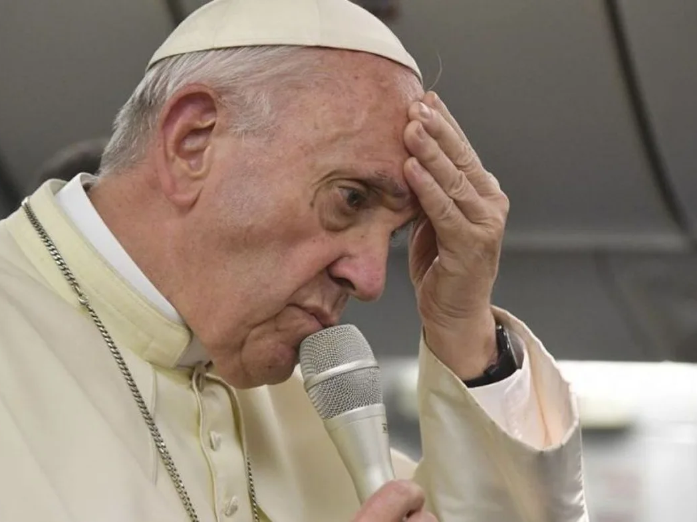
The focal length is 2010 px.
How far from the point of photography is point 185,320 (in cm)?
268

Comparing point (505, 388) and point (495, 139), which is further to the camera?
point (495, 139)

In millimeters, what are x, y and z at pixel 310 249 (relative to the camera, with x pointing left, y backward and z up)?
(50, -2618, 15)

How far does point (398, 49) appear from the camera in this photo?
2888mm

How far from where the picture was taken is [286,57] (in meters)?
2.71

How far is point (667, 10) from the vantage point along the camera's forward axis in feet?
15.1

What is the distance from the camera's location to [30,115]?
5615mm

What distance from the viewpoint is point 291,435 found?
10.8 ft

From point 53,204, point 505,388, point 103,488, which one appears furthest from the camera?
point 505,388

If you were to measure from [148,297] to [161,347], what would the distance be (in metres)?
0.08

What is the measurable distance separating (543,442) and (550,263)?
236 centimetres

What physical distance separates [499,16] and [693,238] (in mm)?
936

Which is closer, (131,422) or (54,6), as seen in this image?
(131,422)

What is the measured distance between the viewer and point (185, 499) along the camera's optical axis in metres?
2.58

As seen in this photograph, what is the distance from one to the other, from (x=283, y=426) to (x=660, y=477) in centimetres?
235

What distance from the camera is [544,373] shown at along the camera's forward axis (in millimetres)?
3363

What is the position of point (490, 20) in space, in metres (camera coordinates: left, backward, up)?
(-0.34, -4.78, 0.57)

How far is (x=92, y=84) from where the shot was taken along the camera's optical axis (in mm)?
5450

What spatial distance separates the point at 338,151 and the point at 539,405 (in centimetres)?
91

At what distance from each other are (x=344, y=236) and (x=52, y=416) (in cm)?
50

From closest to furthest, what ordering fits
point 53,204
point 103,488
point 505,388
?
point 103,488
point 53,204
point 505,388

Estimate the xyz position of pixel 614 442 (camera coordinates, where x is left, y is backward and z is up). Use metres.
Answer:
(-0.73, -5.53, -0.50)

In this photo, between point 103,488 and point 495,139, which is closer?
point 103,488
